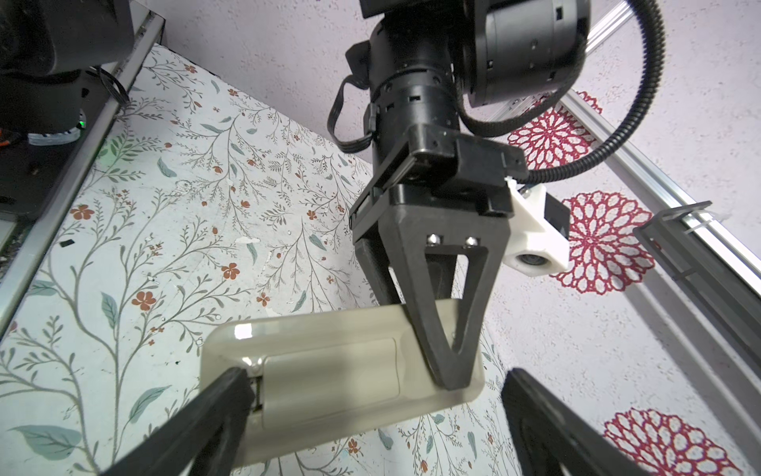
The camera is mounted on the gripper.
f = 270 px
1. You're trying to reach the battery cover at [329, 377]. Move left or right?
left
2. Compute the depth of the battery cover at [329, 377] in camera coordinates. Answer in millimeters.
107 millimeters
